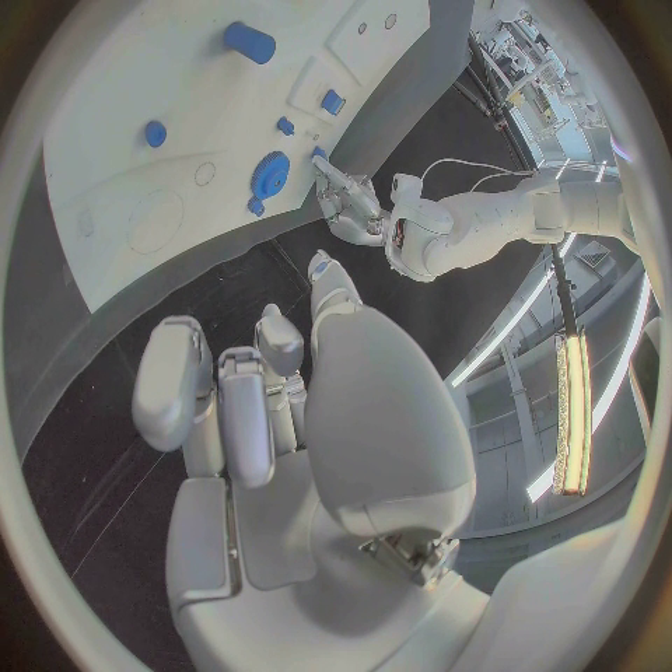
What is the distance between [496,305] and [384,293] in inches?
31.08

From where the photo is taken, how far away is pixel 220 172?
157 mm

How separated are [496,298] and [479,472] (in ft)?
8.295

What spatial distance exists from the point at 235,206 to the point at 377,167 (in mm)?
573

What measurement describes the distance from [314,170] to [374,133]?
0.197 m

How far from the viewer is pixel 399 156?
22.77 inches

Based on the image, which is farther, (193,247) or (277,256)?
(277,256)

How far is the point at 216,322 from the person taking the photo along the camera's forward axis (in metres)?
0.718

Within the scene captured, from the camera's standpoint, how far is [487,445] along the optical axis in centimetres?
208.7

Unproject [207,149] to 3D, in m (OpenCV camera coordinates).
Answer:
(-0.106, -0.131, 0.113)

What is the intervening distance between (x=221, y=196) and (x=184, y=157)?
0.079m

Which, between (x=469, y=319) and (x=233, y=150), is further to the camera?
(x=469, y=319)

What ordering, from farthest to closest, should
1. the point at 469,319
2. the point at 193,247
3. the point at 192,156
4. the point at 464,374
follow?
the point at 464,374 > the point at 469,319 > the point at 193,247 > the point at 192,156

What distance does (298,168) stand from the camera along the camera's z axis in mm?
270

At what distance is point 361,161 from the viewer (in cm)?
44.0

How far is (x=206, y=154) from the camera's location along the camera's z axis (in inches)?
4.95

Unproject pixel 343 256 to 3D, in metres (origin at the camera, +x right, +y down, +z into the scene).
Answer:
(0.076, -0.339, 0.975)

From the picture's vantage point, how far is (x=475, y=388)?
2.335m

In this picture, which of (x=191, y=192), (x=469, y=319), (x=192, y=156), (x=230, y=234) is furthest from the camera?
(x=469, y=319)

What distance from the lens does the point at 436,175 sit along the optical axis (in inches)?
23.25

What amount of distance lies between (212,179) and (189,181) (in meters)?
0.029

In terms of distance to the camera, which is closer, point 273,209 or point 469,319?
point 273,209

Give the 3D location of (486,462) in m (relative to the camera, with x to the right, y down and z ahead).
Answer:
(2.392, 1.548, 2.037)
